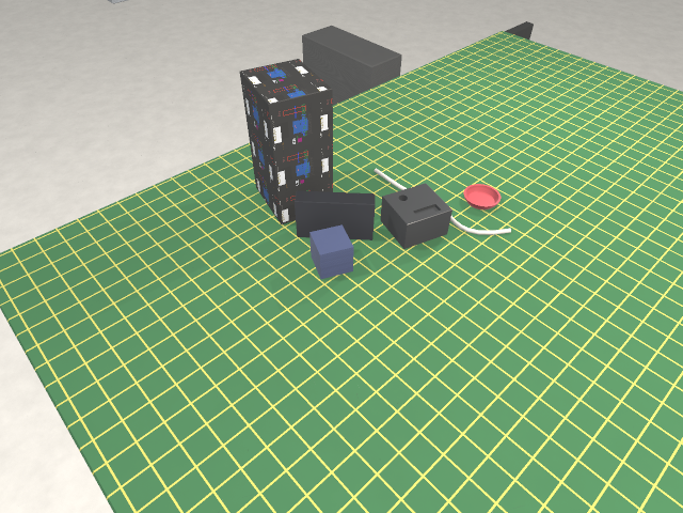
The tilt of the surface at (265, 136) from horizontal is 90 deg.
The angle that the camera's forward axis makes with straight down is 45 deg.
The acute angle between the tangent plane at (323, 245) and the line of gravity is 89 deg.
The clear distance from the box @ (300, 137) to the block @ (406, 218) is 7 centimetres.
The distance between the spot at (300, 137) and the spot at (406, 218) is 17 centimetres.
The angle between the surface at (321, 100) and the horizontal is 90 deg.
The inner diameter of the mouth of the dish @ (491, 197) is 5 centimetres.
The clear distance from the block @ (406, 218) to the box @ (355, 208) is 2 centimetres.
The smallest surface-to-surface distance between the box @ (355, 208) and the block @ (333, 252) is 2 centimetres.
